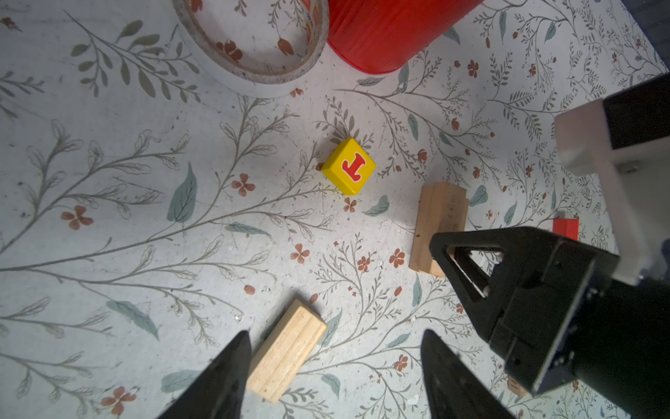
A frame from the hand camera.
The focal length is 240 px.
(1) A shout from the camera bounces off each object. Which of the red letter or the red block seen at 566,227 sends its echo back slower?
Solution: the red block
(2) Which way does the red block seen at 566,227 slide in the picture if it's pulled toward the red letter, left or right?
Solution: left
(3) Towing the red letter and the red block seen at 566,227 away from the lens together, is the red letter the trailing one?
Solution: yes
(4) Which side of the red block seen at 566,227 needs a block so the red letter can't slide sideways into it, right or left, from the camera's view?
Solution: left
